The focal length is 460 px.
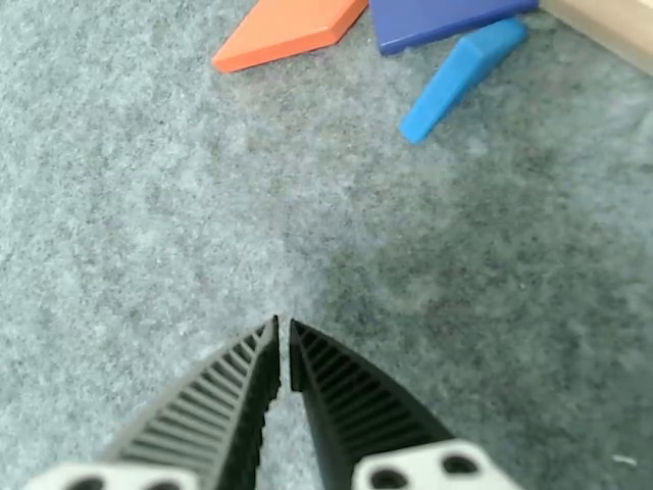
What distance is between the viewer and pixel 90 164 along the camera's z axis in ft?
0.583

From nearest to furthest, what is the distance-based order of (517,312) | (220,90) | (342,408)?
(342,408), (517,312), (220,90)

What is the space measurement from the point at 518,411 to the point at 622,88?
0.269 feet

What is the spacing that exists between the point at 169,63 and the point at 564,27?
129 millimetres

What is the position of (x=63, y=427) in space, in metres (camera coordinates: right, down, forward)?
(-0.088, 0.066, 0.163)

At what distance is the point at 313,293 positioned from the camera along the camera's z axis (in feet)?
0.441

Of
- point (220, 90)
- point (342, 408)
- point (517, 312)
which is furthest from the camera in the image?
point (220, 90)

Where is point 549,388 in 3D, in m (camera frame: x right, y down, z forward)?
(0.055, 0.035, 0.109)

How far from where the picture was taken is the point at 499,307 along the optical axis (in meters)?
0.116

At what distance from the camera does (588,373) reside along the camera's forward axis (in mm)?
107

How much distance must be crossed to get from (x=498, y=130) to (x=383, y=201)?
0.115 ft

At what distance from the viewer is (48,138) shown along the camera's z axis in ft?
0.622

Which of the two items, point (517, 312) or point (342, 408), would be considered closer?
point (342, 408)

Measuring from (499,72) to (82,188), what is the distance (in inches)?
5.89

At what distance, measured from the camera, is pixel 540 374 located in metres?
0.111

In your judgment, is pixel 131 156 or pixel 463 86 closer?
pixel 463 86

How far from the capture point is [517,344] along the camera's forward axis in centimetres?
11.3

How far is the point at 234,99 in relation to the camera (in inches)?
6.15

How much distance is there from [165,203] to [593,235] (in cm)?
12.8

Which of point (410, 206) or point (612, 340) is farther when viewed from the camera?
point (410, 206)

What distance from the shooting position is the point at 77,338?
0.545ft

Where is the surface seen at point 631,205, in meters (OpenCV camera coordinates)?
(0.074, -0.008, 0.109)

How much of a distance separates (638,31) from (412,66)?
0.178 feet
